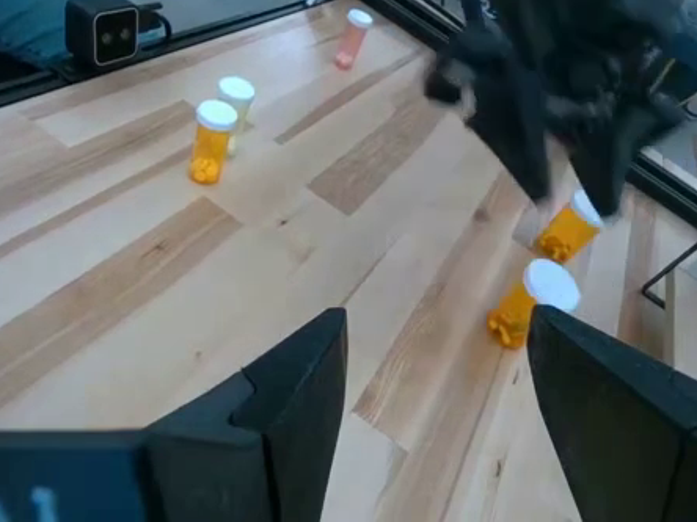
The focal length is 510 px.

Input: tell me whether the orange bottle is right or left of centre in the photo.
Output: Left.
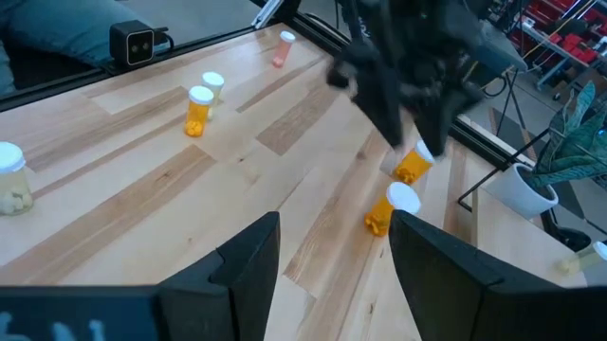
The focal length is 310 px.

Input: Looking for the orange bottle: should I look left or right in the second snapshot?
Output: Left.
